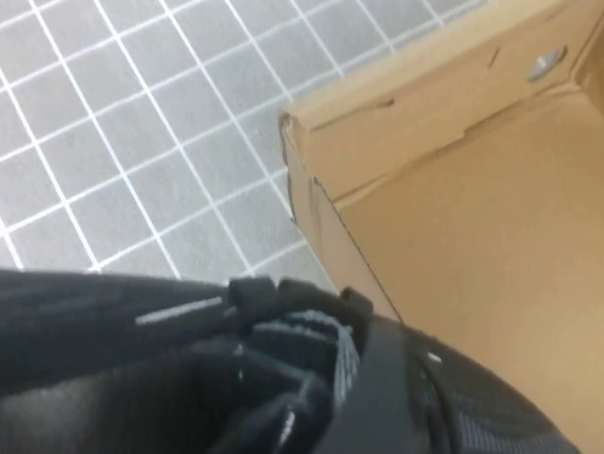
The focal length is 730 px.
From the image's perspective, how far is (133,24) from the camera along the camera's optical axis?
51.2 cm

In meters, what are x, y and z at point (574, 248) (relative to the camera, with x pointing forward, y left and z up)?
(0.435, -0.162, -0.013)

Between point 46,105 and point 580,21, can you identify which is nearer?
point 580,21

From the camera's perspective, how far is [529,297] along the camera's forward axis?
0.424m

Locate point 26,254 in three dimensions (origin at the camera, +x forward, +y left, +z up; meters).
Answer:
(0.448, 0.166, -0.017)

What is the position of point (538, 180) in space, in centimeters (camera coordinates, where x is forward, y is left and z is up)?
(45.2, -14.7, 2.9)

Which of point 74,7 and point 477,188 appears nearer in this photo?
point 477,188

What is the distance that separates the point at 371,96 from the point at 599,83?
18.5cm

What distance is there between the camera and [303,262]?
17.34 inches

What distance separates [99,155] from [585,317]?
0.313 metres

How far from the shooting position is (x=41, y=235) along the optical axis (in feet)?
1.485

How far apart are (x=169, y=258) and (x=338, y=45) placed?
0.609ft

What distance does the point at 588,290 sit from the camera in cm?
42.5

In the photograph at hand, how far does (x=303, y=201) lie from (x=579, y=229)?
0.176 m

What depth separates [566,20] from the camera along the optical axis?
1.319ft

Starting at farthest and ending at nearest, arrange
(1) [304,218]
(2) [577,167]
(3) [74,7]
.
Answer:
(3) [74,7] > (2) [577,167] > (1) [304,218]

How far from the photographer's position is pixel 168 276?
1.448 feet

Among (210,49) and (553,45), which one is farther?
(210,49)

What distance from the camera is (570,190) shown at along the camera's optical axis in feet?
1.474

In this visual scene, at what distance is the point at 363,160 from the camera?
0.416 meters

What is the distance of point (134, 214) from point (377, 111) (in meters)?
0.174

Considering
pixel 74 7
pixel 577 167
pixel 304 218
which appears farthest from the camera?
pixel 74 7

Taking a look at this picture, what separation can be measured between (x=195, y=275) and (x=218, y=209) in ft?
0.146
